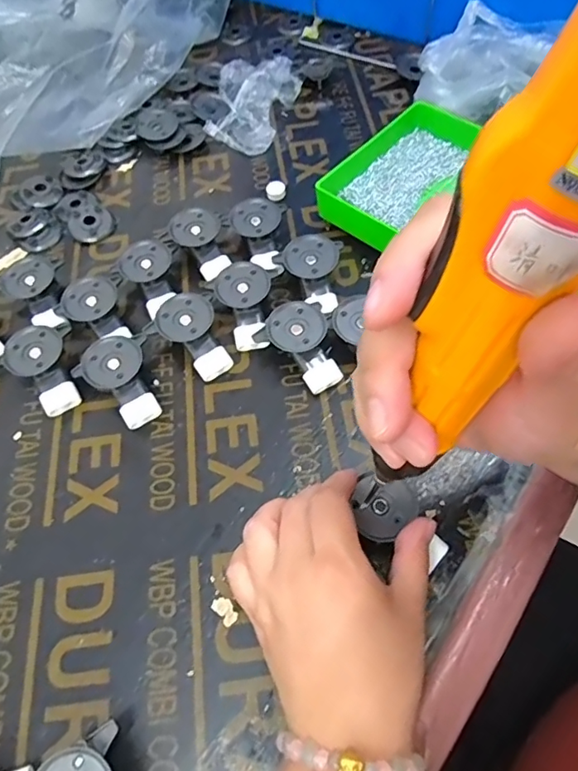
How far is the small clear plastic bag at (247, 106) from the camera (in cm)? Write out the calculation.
Endpoints: (282, 55), (235, 149)
Physical span ≈ 10.9 cm
Apparent span = √((282 - 235)² + (149 - 55)²) = 105 px
Focal length ≈ 510 px
Depth = focal length · physical span / apparent span = 510 · 10.9 / 105 = 52.9 cm
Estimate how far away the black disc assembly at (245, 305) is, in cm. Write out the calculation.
Endpoints: (233, 263), (267, 346)
Physical span ≈ 7.1 cm
Apparent span = √((267 - 233)² + (346 - 263)²) = 90 px
Depth = focal length · physical span / apparent span = 510 · 7.1 / 90 = 40.2 cm
